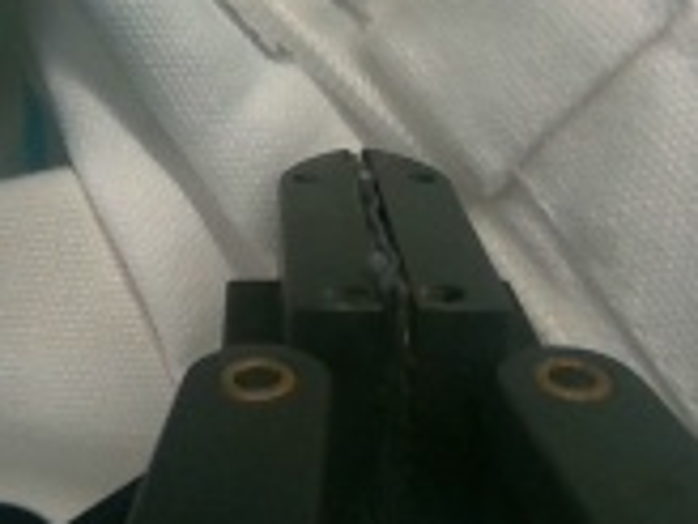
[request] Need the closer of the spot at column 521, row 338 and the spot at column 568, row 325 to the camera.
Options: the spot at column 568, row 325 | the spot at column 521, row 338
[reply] the spot at column 521, row 338
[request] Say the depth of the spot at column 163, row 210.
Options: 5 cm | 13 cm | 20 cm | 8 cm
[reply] 13 cm
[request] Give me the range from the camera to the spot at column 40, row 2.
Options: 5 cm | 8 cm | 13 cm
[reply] 13 cm
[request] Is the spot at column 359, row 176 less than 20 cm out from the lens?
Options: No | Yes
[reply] Yes
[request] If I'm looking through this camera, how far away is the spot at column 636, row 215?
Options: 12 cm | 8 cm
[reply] 12 cm
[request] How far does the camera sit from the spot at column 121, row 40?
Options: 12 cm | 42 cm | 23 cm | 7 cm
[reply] 12 cm
